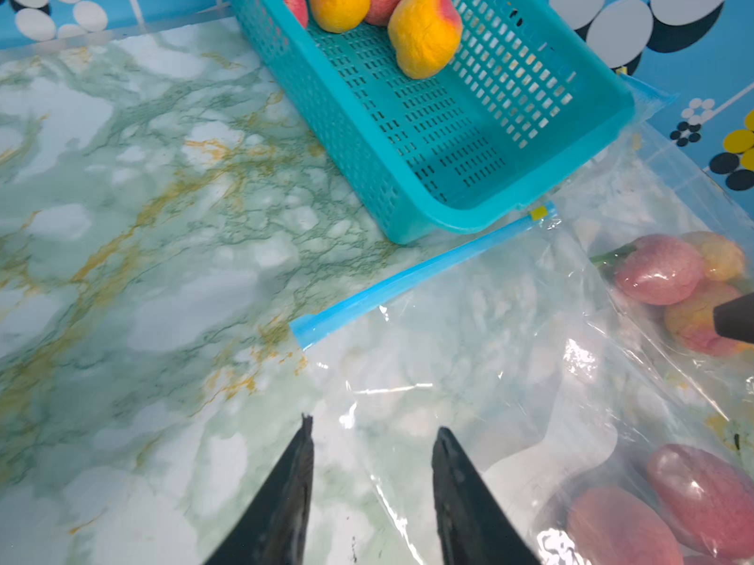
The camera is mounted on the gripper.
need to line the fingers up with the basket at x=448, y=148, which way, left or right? right
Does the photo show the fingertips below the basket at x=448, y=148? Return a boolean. true
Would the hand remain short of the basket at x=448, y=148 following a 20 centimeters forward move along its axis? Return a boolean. true
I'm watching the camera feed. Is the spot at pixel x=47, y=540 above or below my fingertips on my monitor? below
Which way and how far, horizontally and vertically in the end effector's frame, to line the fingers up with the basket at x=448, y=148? right by 8.8 centimeters, up by 4.0 centimeters
